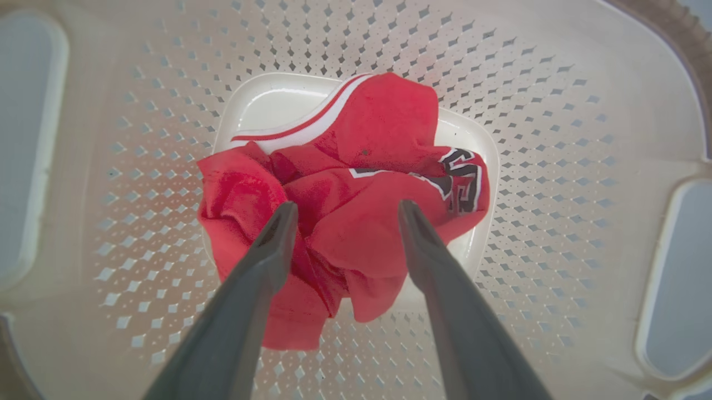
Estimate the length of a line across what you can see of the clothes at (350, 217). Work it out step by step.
Physical size ~ 15.4 cm
Edges: (301, 120), (393, 302)
Apparent size = sqrt((393 - 301)**2 + (302 - 120)**2) = 204 px
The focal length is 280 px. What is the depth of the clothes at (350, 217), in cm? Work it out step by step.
Depth = focal length * physical size / apparent size = 280 * 15.4 / 204 = 21.1 cm
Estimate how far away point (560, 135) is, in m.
0.195
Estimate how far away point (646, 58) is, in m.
0.123
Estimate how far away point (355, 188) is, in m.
0.172
